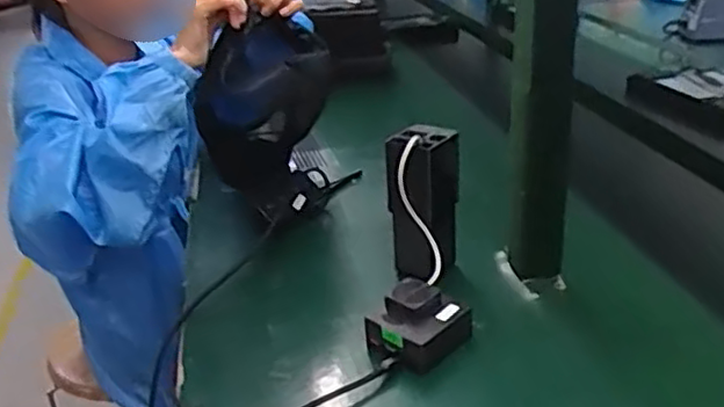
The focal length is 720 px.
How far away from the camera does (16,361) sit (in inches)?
68.81

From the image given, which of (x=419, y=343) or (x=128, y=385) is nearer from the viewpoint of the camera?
(x=419, y=343)

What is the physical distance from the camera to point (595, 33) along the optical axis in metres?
1.90

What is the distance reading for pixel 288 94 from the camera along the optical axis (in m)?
0.82

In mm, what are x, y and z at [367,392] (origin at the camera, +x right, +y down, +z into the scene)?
(4, 161, 619)

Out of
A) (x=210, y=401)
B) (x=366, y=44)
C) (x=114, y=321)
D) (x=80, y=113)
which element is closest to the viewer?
(x=210, y=401)

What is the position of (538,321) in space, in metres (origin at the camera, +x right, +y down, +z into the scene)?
(0.170, 0.114, 0.703)

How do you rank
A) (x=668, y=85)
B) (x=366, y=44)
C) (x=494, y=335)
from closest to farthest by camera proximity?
(x=494, y=335)
(x=668, y=85)
(x=366, y=44)

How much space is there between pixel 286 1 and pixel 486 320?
42.3 centimetres

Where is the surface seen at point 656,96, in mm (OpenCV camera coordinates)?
(525, -191, 1303)

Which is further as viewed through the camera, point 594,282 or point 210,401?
point 594,282

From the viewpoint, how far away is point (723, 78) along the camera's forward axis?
4.174 feet

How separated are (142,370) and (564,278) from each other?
23.91 inches

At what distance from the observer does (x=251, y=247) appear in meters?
0.80

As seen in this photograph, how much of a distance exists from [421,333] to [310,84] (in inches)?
12.87

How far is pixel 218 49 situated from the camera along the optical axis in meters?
0.79

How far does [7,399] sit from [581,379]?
1.50 m

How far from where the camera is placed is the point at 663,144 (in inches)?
39.87

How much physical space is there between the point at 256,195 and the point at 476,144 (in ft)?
1.28

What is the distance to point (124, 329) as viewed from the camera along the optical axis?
98.7 cm

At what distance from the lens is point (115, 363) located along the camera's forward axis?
3.376 ft

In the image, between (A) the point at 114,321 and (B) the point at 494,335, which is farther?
(A) the point at 114,321

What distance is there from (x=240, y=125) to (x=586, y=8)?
1406mm
